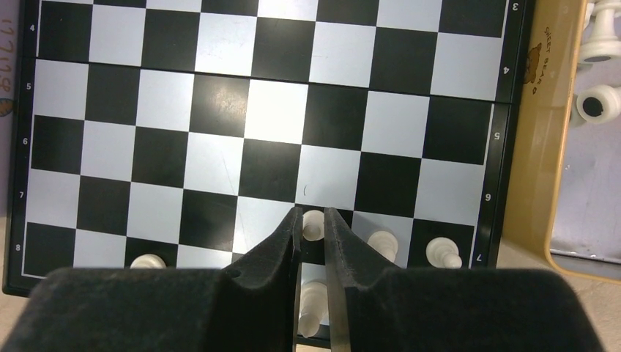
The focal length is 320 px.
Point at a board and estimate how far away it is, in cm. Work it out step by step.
Location: (218, 111)
Edge pixels: (15, 147), (511, 147)
Apparent size = 511 - 15 = 496 px
Physical size: about 27.7 cm
Distance = focal length * physical size / apparent size = 320 * 27.7 / 496 = 17.9 cm
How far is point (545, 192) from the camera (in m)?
0.13
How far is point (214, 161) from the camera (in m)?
0.17
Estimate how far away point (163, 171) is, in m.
0.18
